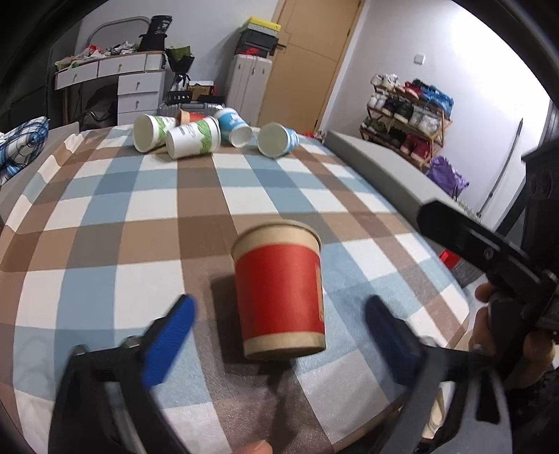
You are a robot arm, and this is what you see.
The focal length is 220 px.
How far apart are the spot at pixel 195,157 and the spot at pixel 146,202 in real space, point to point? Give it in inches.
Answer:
6.1 inches
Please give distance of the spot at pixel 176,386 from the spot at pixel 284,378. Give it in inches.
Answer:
3.0 inches
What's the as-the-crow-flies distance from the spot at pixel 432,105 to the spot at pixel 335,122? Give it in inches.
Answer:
53.5 inches
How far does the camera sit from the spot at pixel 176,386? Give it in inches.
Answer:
4.2 inches
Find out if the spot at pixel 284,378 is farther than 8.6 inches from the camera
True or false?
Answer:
false
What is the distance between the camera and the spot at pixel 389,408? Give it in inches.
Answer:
4.8 inches
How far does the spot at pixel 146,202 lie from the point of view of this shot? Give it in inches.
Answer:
8.9 inches
